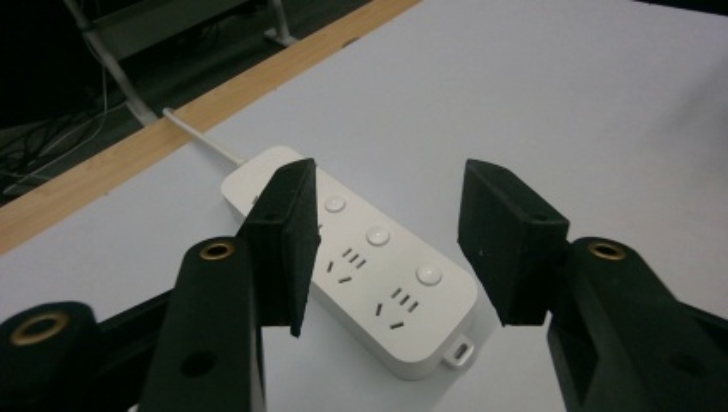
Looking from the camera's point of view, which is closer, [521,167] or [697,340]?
[697,340]

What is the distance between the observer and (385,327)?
0.689 ft

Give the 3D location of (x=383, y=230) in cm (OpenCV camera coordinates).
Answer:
(1.3, 1.6, 25.1)

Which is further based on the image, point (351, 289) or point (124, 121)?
point (124, 121)

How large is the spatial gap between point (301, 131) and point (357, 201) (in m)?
0.141

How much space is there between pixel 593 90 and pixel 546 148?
10.4cm

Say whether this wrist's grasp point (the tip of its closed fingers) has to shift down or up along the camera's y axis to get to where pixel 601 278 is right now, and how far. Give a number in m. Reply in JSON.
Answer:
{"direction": "down", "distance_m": 0.018}

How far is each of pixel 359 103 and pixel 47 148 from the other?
1.779 metres

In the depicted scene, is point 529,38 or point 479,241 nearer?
point 479,241

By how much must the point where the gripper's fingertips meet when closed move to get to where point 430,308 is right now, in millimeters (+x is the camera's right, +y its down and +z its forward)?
(33, 63, 106)

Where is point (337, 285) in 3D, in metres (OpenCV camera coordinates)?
(-0.017, 0.049, 0.230)

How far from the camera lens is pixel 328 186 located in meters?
0.283

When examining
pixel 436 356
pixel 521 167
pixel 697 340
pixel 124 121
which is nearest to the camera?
pixel 697 340

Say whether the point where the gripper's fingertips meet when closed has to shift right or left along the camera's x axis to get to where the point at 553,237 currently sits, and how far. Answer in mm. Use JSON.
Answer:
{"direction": "right", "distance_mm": 35}

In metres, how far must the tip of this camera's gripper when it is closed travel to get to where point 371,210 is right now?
0.156

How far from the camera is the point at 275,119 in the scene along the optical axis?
0.392 m

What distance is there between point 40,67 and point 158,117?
42.1 centimetres

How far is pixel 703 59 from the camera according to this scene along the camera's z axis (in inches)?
15.06

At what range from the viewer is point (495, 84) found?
0.392m

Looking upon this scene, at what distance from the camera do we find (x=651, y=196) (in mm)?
283

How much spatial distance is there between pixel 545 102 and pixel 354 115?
19.0 centimetres

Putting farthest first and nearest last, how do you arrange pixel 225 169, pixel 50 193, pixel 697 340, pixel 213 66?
pixel 213 66, pixel 50 193, pixel 225 169, pixel 697 340

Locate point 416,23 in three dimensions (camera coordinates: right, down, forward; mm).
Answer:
(70, -245, 497)

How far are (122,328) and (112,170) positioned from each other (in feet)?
1.325

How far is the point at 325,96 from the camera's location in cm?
40.8

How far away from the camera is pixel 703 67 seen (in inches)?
14.69

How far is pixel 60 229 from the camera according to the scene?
1.074ft
